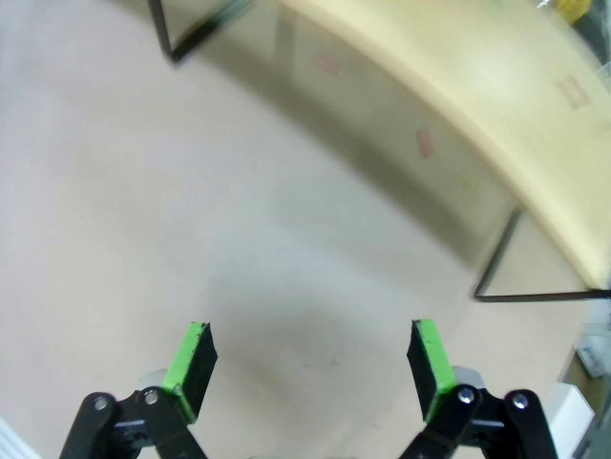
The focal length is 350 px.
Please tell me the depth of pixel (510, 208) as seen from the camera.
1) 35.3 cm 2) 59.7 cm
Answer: 1
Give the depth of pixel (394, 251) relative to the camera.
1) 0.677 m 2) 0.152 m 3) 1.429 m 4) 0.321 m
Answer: 4
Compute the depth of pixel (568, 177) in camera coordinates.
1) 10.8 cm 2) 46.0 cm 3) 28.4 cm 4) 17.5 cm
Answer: 4
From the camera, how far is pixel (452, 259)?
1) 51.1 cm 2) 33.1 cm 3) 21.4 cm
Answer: 2
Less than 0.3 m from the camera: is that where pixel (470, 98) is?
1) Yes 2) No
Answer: 1
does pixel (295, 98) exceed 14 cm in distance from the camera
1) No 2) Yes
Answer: 2
